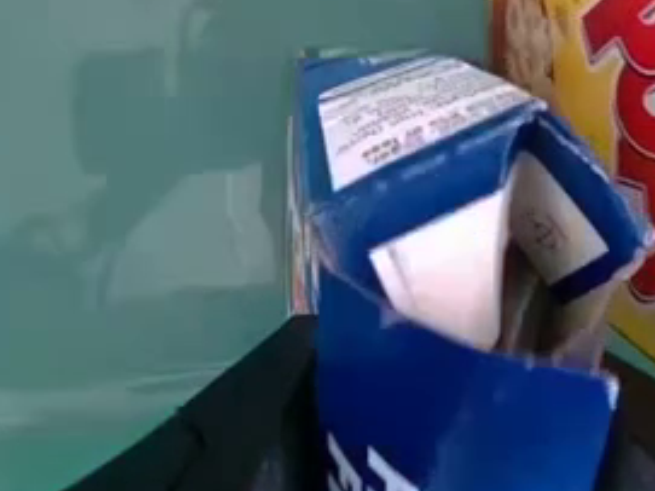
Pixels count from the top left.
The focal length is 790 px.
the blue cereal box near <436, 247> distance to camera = 7.2 centimeters
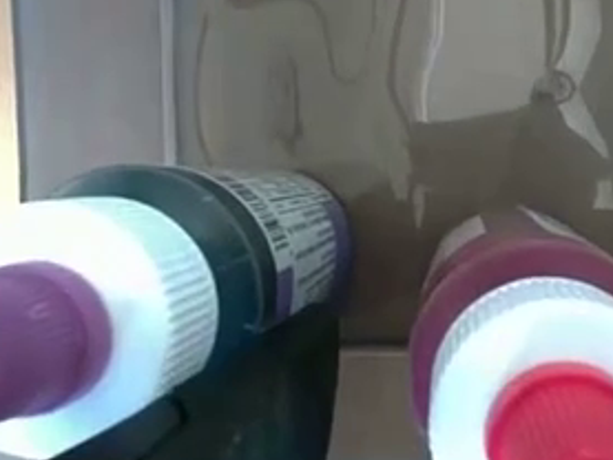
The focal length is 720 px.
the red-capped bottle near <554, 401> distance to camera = 6.3 centimeters
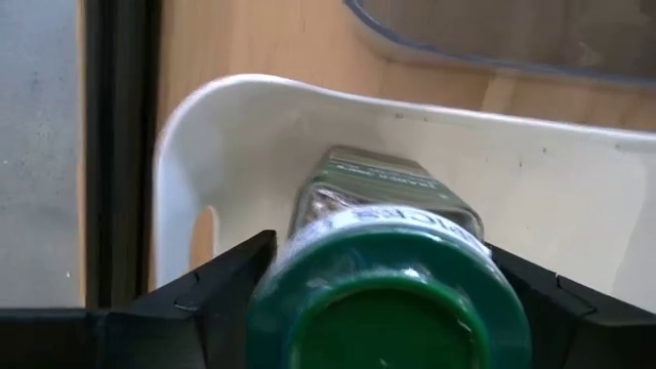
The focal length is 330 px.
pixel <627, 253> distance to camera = 16.1 centimeters
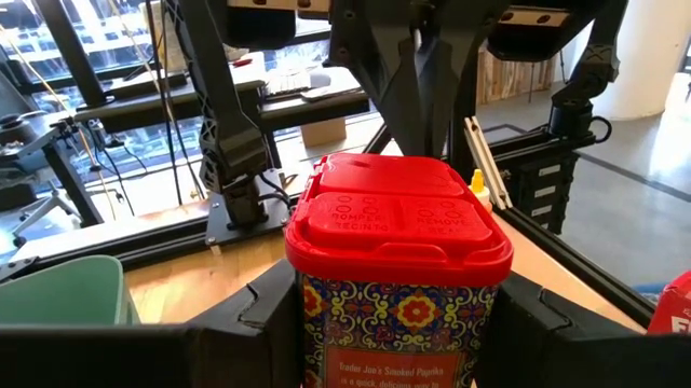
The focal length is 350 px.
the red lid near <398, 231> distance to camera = 6.9 centimeters
